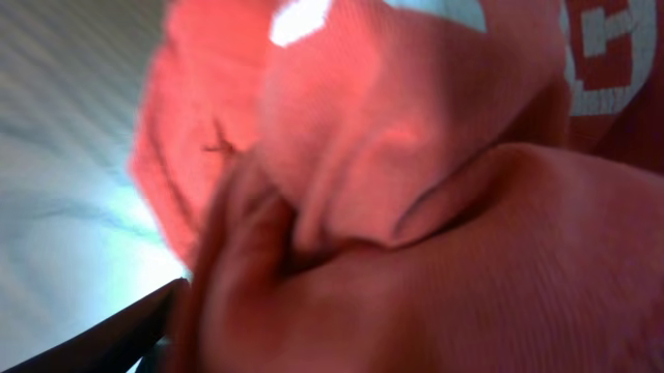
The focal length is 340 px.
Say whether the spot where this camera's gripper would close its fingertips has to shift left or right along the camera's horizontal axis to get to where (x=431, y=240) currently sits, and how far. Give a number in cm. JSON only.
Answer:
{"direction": "right", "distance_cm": 1.7}

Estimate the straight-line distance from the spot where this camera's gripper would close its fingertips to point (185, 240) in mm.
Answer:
80

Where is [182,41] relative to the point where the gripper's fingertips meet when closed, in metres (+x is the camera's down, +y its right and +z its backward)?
(-0.085, -0.051, -0.022)

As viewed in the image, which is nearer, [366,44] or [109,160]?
[366,44]

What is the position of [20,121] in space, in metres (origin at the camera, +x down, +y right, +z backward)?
(-0.027, -0.133, -0.144)

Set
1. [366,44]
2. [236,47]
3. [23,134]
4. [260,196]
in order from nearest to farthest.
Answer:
[366,44] → [260,196] → [236,47] → [23,134]

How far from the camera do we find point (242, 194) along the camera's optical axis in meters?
0.076

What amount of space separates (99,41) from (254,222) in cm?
12.6

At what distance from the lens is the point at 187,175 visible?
0.137m

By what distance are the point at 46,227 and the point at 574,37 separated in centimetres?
20.9

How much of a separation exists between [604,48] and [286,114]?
0.247ft

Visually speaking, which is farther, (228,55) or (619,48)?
(228,55)

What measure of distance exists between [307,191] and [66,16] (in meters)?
0.144

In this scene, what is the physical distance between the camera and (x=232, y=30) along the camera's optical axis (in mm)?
106

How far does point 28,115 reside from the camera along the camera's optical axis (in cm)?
14.4

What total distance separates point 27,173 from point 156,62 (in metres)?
0.082

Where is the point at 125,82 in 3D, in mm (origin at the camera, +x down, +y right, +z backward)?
(-44, -86, -142)

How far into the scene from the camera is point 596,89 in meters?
0.078

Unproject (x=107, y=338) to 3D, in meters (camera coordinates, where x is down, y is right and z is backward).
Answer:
(0.029, -0.042, -0.062)

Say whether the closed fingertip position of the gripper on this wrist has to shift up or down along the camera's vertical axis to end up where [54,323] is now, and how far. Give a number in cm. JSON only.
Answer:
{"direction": "down", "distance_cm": 3.2}

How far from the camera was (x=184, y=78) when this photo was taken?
12.5cm

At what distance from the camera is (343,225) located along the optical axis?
62mm

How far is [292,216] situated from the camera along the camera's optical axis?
0.231ft

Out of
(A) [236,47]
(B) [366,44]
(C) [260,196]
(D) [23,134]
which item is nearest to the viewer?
(B) [366,44]

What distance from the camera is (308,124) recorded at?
2.41 inches

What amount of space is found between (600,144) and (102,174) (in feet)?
0.590
